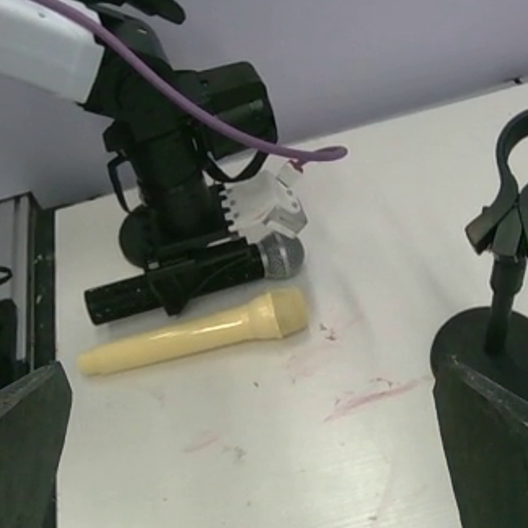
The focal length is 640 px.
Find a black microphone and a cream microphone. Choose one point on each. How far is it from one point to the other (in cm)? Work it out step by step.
Black microphone: pixel (201, 279), depth ≈ 63.9 cm
Cream microphone: pixel (194, 339), depth ≈ 62.8 cm
Difference in the image plane ≈ 6.0 cm
Depth difference = 63.9 - 62.8 = 1.1 cm
Straight-line distance = √(difference in the image plane² + depth difference²) = √(6.0² + 1.1²) = 6.1 cm
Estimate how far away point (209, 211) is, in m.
0.583
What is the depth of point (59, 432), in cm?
14.3
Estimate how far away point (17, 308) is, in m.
0.727
